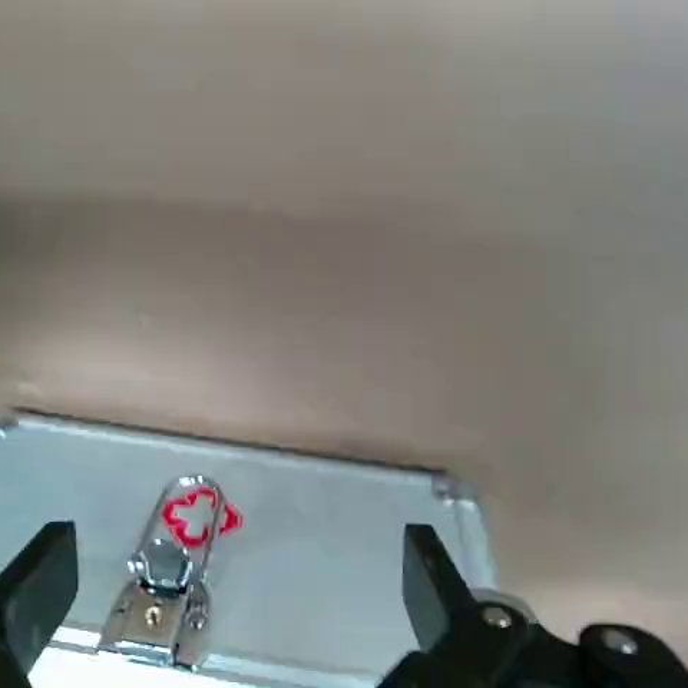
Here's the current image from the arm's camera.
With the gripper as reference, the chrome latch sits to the left.
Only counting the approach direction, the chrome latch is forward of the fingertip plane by 1.8 centimetres.
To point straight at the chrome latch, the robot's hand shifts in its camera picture down.
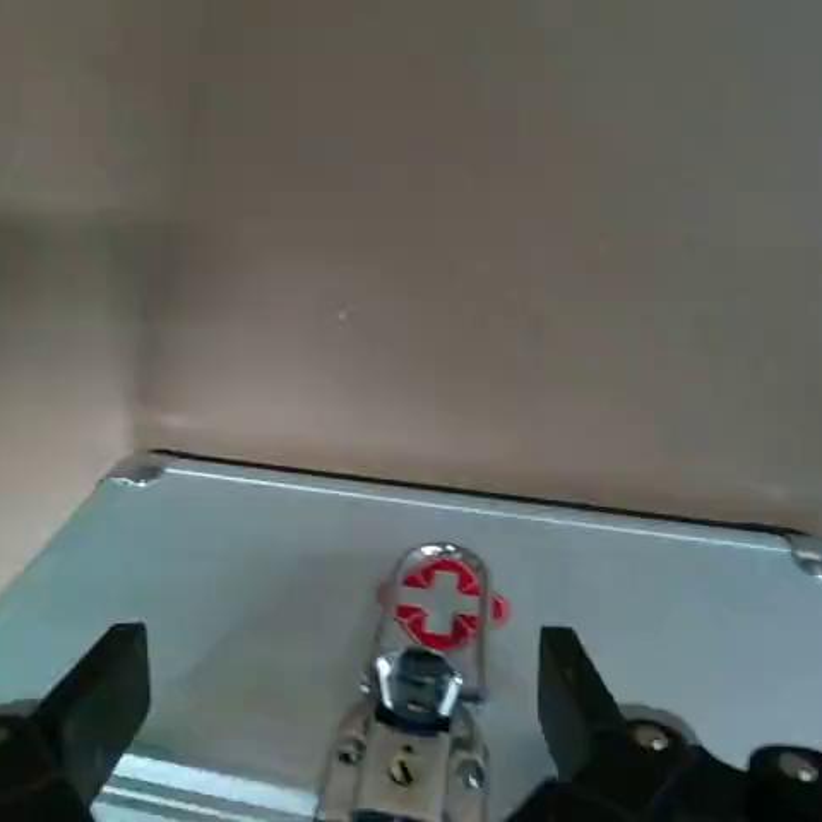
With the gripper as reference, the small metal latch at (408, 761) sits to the right.
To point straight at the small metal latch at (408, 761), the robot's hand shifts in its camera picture down.
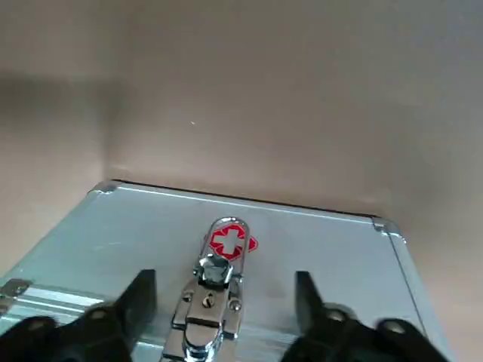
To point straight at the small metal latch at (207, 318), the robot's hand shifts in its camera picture down.
